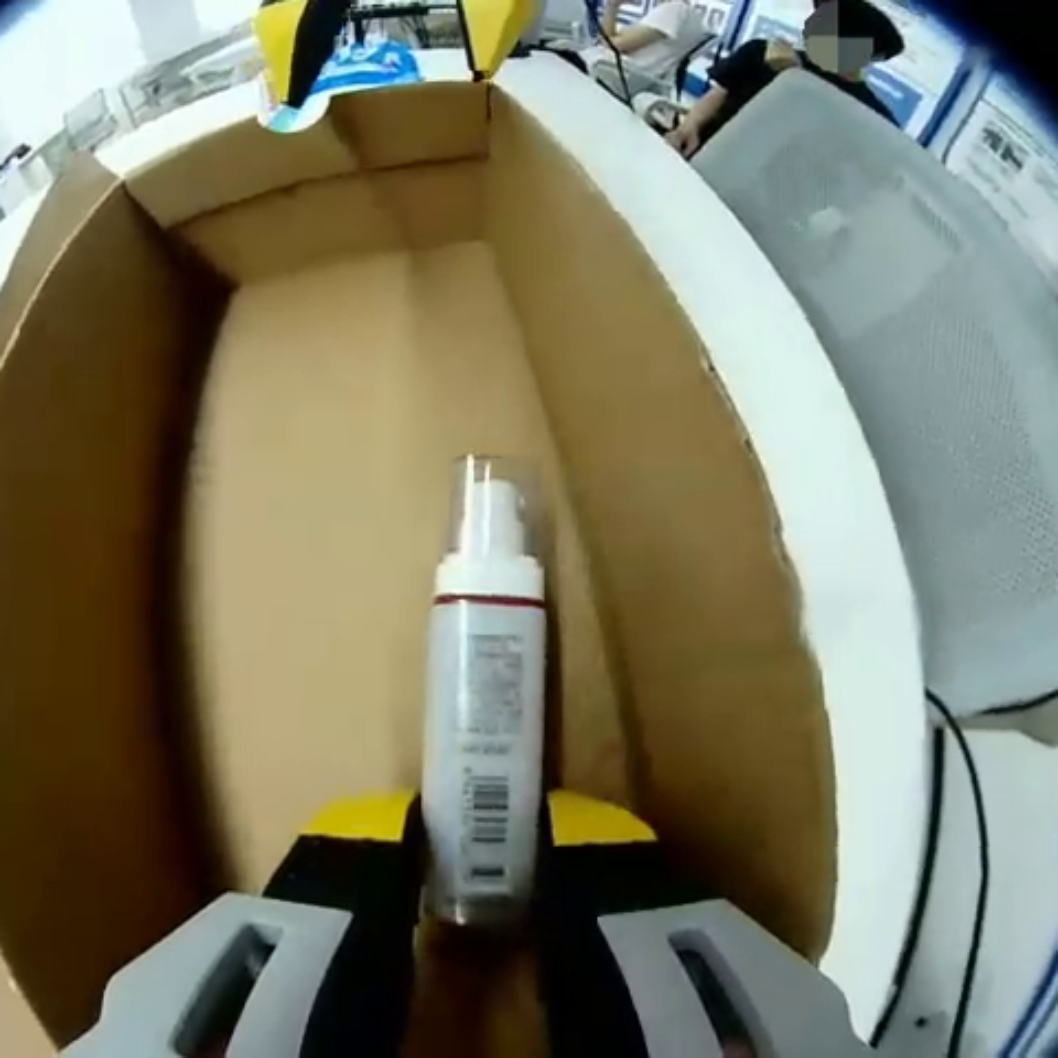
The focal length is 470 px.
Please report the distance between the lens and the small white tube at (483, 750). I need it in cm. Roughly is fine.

About 10 cm from the camera.

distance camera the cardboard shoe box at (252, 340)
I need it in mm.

That's 160 mm.

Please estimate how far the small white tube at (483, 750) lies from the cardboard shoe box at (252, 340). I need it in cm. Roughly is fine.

Best guess: 18 cm.

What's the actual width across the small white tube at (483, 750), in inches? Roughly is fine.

Maybe 1 in.

